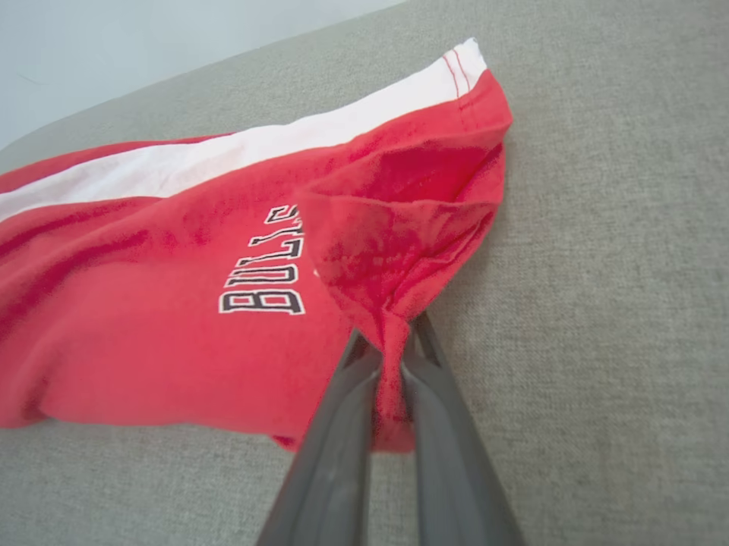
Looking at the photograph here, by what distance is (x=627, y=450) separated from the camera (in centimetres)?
8.7

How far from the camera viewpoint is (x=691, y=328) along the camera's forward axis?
0.311ft

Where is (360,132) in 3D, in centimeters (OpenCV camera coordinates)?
(-0.2, -6.4, 17.6)

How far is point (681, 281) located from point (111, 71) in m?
0.748

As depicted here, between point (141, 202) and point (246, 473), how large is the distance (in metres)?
0.139

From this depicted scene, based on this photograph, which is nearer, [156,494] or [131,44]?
[156,494]

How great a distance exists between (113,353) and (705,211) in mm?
219

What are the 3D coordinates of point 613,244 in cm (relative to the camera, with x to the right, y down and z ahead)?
(8.3, -1.0, 11.6)

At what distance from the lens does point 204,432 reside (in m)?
0.142

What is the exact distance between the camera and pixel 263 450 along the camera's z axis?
0.422ft

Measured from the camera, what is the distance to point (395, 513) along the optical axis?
102mm

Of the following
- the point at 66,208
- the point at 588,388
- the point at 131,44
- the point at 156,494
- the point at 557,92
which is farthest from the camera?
the point at 131,44

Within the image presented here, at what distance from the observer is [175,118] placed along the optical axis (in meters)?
0.309

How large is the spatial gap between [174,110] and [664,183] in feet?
1.114

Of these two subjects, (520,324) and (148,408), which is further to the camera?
(148,408)

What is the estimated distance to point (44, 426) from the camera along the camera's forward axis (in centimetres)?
18.0

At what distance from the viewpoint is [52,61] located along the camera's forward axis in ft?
1.994

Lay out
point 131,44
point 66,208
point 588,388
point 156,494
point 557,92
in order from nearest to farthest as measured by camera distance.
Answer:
point 588,388 < point 156,494 < point 557,92 < point 66,208 < point 131,44

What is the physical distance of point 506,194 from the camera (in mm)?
143

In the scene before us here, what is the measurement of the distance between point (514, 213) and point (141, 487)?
17.6cm

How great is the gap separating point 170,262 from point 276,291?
0.063m

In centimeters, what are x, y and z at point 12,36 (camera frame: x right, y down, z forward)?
(-51.0, -34.3, 58.3)
